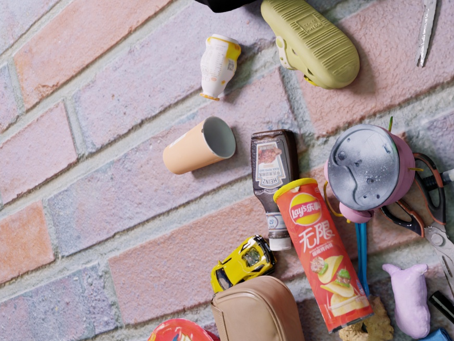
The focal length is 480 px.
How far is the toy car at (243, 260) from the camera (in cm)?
82.8
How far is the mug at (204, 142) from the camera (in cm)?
85.3
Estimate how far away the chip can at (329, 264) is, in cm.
69.1
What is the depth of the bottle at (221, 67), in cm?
82.7
